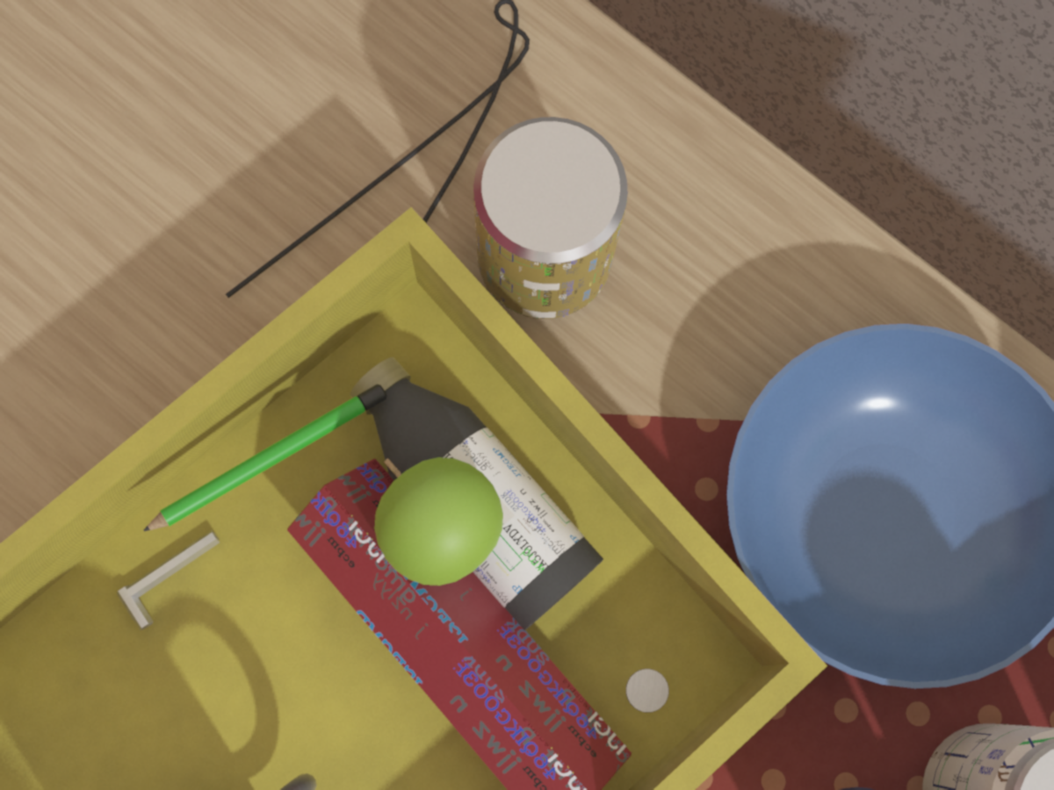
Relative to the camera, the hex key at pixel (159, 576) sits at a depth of 28.6 inches.
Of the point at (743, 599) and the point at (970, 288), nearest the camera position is the point at (743, 599).
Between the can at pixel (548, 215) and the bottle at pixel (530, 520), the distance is 5.9 inches.
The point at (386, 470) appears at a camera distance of 29.4 inches.
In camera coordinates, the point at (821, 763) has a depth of 28.4 inches.
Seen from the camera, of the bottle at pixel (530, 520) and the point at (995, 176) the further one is the point at (995, 176).
